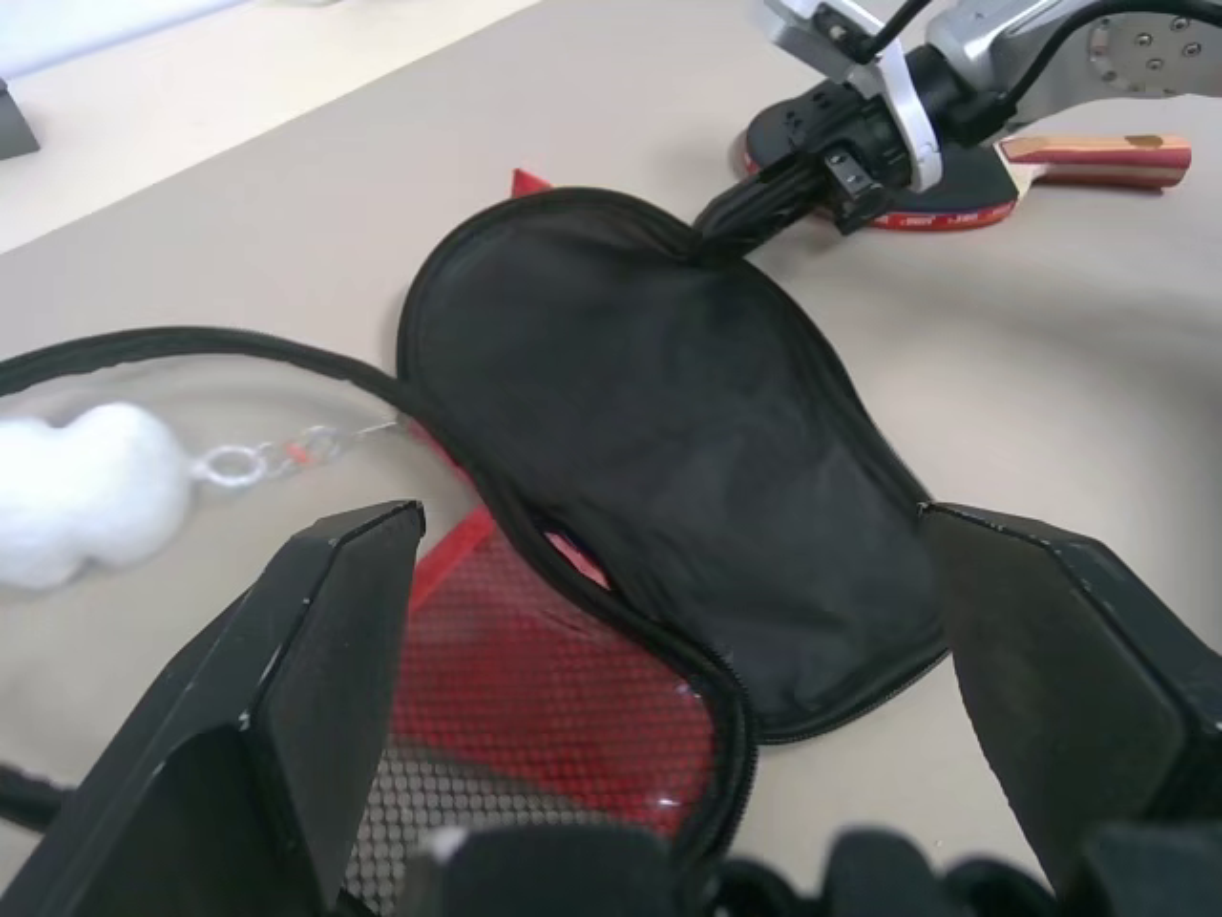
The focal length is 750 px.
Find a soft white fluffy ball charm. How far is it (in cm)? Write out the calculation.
Location: (96, 488)
Opposite edges: (96, 409), (96, 560)
Size in pixels = 560 − 409 = 151 px
True size ≈ 4.6 cm
Depth = focal length × true size / size in pixels = 750 × 4.6 / 151 = 22.8 cm
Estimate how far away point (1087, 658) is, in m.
0.069
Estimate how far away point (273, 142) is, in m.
0.408
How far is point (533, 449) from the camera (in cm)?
27.0
